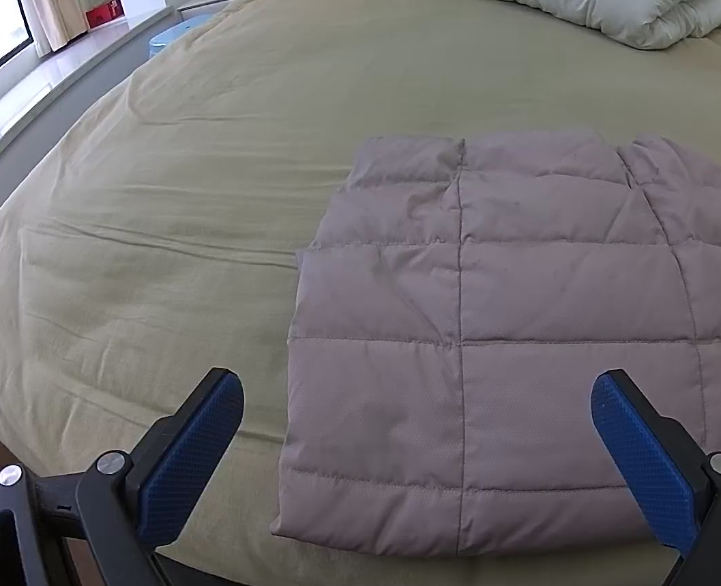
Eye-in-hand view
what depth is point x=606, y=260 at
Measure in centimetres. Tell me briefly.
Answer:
The z-distance from the camera to point x=606, y=260 is 23.1 cm.
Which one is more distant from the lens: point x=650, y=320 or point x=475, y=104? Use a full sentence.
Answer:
Of point x=650, y=320 and point x=475, y=104, the more distant from the viewpoint is point x=475, y=104.
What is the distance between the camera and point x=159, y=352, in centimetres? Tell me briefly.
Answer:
From the lens, point x=159, y=352 is about 32.3 cm away.
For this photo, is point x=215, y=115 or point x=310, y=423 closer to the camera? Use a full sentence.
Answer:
Looking at point x=215, y=115 and point x=310, y=423, the camera sits closer to point x=310, y=423.
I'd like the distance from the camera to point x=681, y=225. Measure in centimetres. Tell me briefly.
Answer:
The picture puts point x=681, y=225 at a depth of 23.2 cm.
